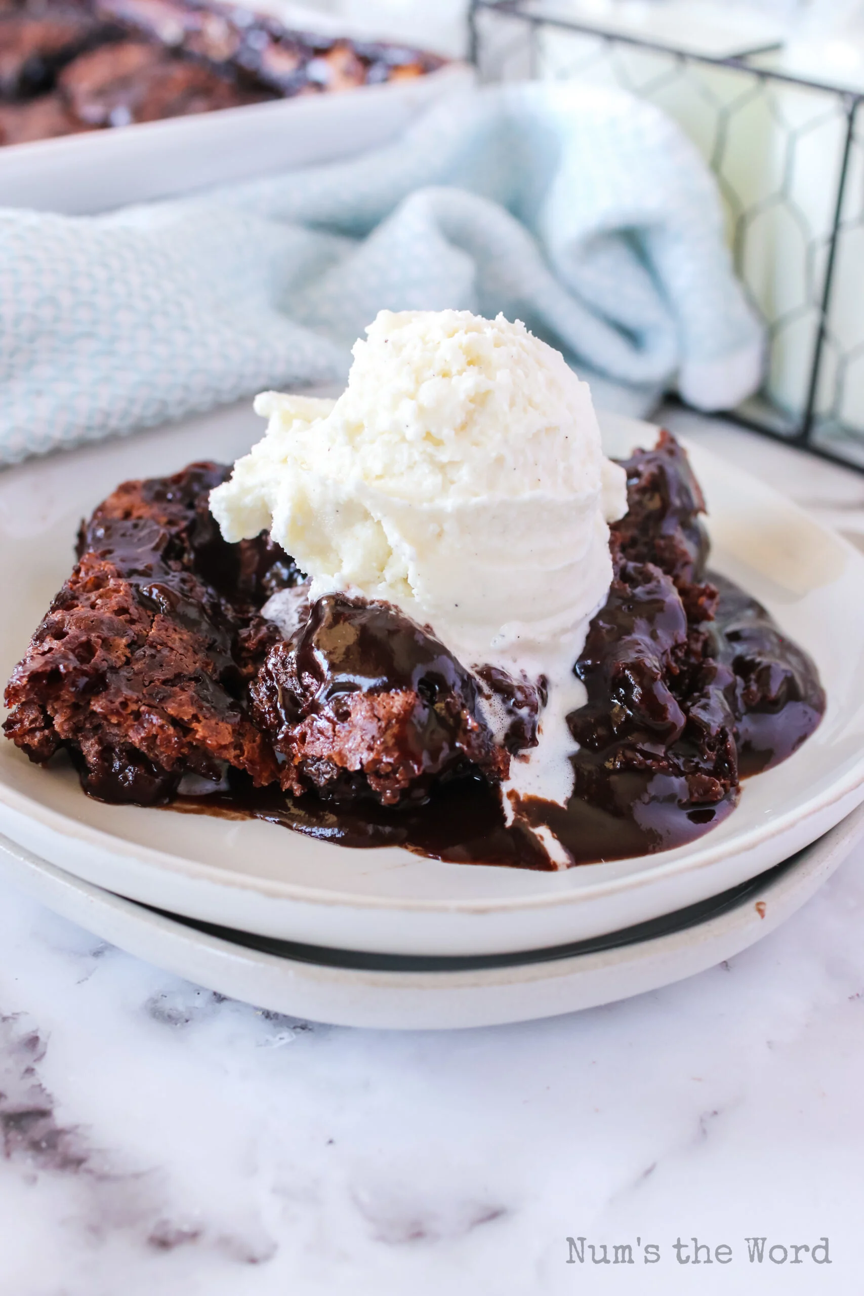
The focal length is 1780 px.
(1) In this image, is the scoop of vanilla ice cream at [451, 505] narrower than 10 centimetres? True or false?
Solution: true
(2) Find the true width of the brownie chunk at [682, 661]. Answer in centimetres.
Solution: 4.4 centimetres
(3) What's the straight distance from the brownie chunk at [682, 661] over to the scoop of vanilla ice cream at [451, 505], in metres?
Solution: Close to 0.059 metres.
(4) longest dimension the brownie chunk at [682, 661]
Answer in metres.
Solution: Estimated 0.074 metres.
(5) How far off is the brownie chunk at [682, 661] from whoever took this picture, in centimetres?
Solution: Estimated at 34.6 centimetres.
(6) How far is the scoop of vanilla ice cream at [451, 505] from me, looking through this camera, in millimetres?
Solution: I'd estimate 321 millimetres.
